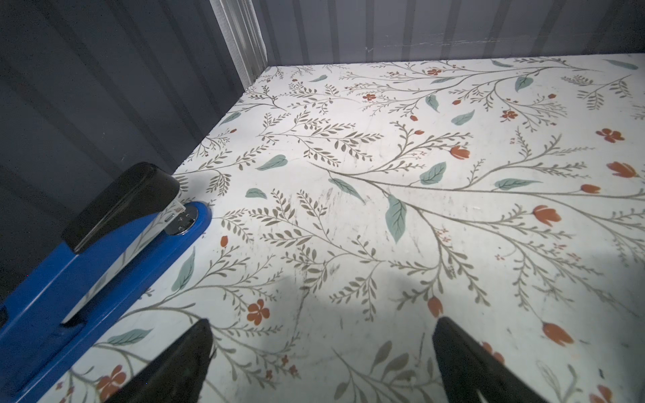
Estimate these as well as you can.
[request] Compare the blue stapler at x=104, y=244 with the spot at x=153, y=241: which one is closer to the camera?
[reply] blue stapler at x=104, y=244
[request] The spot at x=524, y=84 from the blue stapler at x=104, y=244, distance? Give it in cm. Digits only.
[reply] 39.7
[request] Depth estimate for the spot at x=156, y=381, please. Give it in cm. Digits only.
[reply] 6.4
